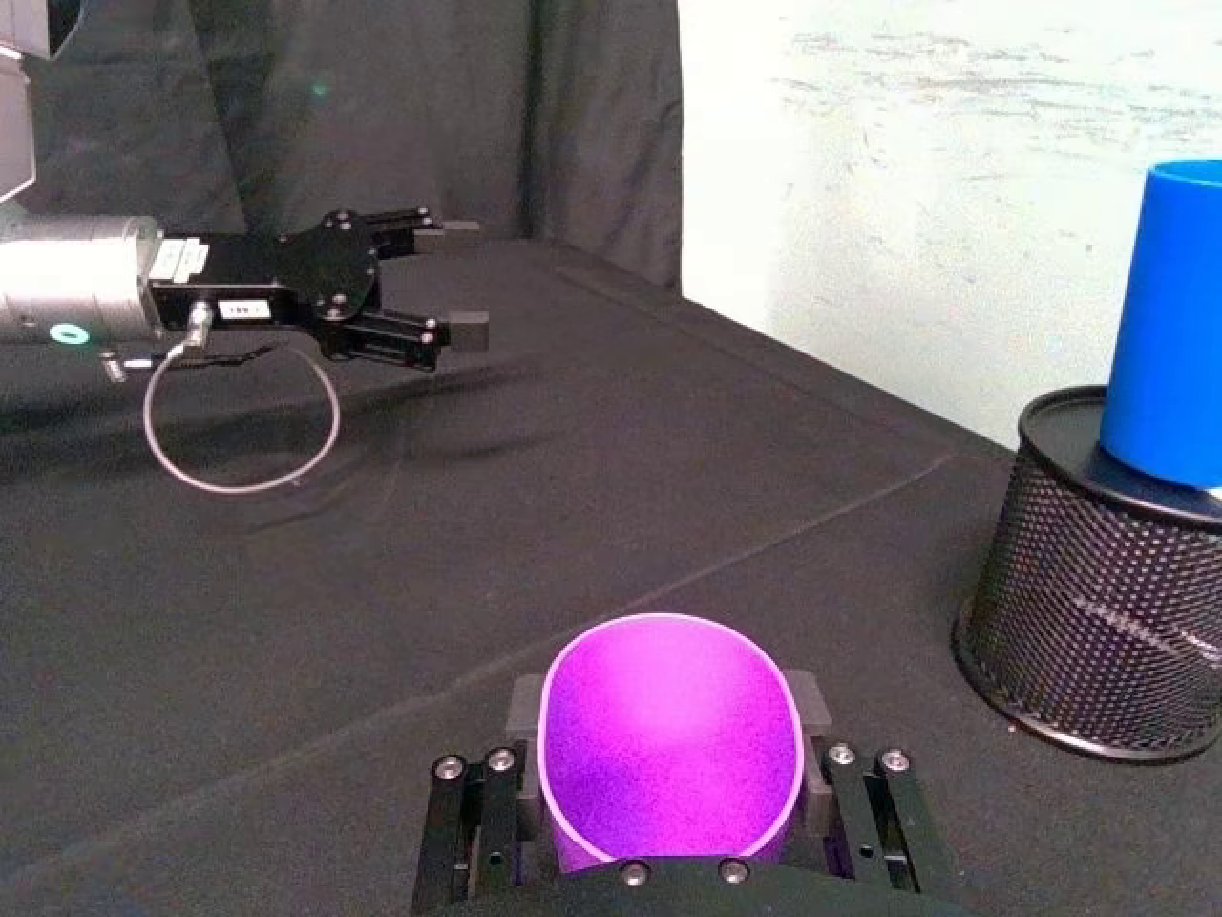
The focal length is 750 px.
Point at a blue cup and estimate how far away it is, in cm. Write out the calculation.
Position in the image: (1165, 390)
Edges: (1161, 165), (1161, 478)
Size in pixels = 478 - 165 = 313 px
Real size: about 8.8 cm
Depth = focal length * real size / size in pixels = 750 * 8.8 / 313 = 21.1 cm
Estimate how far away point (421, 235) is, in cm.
39.7
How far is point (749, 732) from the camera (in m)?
0.163
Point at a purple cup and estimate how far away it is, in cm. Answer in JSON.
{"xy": [669, 715], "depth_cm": 17.2}
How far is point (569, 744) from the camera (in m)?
0.166
